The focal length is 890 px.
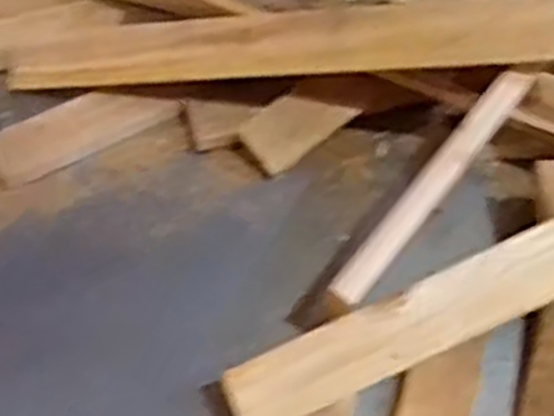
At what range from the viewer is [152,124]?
0.779 meters

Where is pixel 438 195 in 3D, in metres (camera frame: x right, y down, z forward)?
(0.114, -0.010, 0.639)

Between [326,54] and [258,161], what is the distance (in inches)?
4.33

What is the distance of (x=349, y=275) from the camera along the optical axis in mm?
619

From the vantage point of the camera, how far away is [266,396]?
60.9cm

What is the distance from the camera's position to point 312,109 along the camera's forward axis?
750mm

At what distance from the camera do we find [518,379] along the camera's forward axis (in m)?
0.660

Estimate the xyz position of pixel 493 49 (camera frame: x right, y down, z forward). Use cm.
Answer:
(16.1, -11.9, 67.0)

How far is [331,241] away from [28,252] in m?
0.247

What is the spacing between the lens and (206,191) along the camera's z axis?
2.471ft

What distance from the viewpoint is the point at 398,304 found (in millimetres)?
624

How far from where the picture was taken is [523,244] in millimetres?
630

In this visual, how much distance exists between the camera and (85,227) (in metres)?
0.727

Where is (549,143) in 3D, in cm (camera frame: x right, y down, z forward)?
(22.3, -5.4, 74.4)

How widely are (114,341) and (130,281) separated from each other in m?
0.052

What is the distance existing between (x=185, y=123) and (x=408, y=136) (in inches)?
7.76
